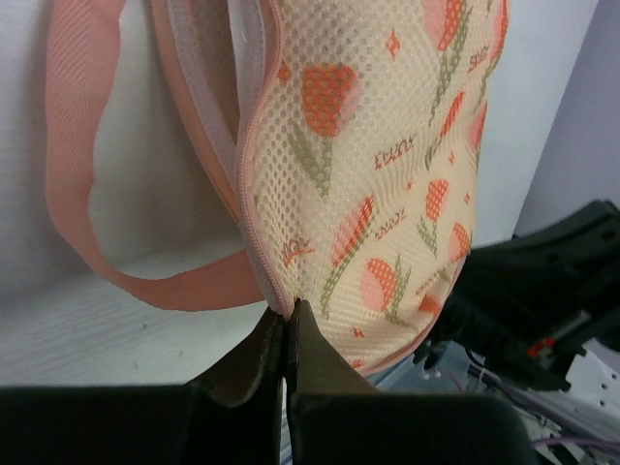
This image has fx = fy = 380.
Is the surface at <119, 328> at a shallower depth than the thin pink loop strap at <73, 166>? no
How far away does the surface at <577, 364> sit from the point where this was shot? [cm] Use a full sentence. Looking through the camera, the surface at <577, 364> is about 44cm away.
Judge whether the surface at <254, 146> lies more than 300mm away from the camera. no
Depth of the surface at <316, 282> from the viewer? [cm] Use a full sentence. Along the camera's viewing axis, the surface at <316, 282> is 15cm out.
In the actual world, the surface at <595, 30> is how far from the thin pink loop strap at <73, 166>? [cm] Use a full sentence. The distance of the surface at <595, 30> from the thin pink loop strap at <73, 166> is about 75cm.
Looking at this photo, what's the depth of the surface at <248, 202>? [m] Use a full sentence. The surface at <248, 202> lies at roughly 0.12m from the camera.
